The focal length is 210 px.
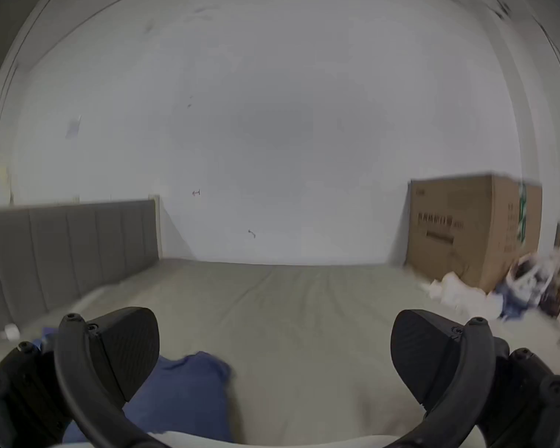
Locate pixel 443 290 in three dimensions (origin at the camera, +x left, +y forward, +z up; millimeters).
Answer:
(-640, 636, -273)

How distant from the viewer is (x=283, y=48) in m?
1.00

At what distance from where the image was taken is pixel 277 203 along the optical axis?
1137 mm

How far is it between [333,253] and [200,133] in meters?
1.04

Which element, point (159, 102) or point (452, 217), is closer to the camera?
point (452, 217)

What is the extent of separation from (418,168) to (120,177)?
6.364ft

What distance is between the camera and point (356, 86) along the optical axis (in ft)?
3.34

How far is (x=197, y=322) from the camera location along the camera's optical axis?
0.56 m

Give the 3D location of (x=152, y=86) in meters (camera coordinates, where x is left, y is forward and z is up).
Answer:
(0.884, 1.059, 0.931)

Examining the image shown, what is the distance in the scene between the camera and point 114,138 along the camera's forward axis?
111.0cm

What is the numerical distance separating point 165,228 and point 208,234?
297mm

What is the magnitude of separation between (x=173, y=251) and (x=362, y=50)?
1777mm

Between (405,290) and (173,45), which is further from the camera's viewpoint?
(173,45)

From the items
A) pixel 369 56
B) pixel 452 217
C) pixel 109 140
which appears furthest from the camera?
pixel 109 140

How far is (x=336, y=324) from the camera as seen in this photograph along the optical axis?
569 mm

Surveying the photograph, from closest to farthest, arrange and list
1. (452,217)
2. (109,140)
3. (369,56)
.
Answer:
(452,217) → (369,56) → (109,140)

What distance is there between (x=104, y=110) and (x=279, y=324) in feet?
6.05

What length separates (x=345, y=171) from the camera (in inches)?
43.14

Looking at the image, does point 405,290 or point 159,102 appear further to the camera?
point 159,102

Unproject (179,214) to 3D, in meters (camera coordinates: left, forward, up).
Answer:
(0.606, 1.168, 0.053)

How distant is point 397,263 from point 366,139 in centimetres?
75.3

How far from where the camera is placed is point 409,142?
3.433ft

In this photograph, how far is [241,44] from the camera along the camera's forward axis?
1010mm
